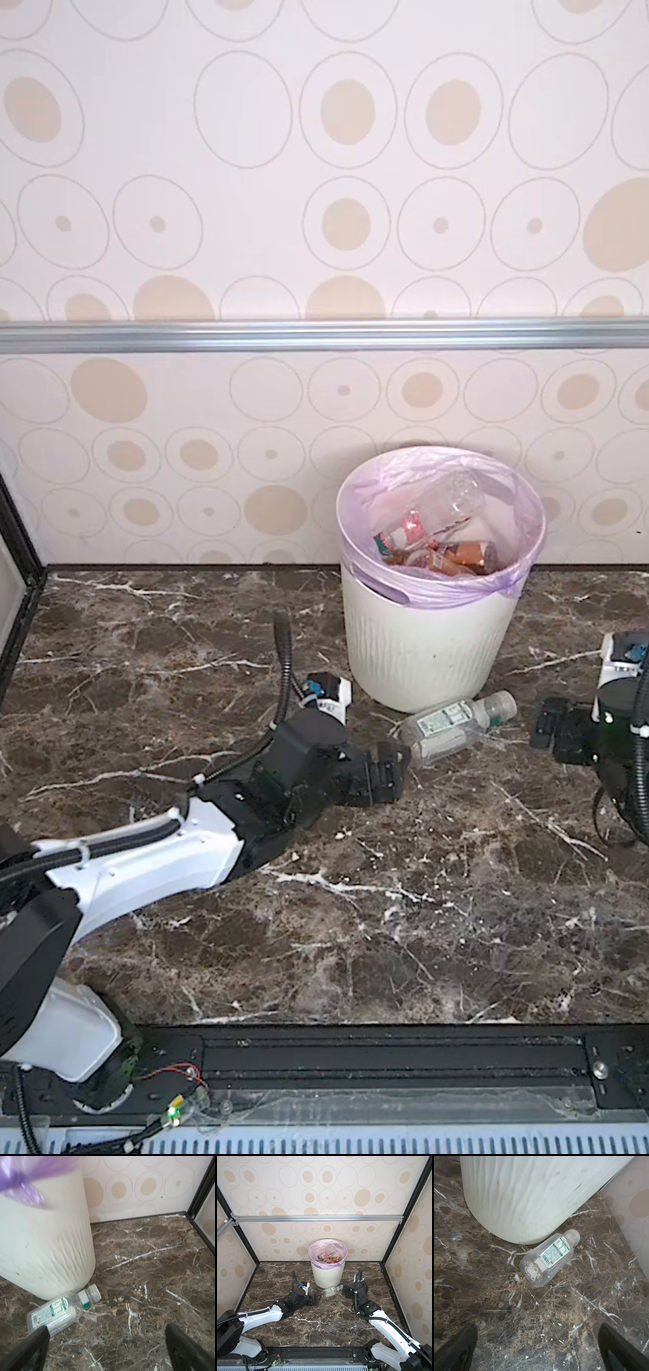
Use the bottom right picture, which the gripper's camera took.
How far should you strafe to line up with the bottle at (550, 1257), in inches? 1.0 to the right
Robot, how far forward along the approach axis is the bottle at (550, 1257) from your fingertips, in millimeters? 126
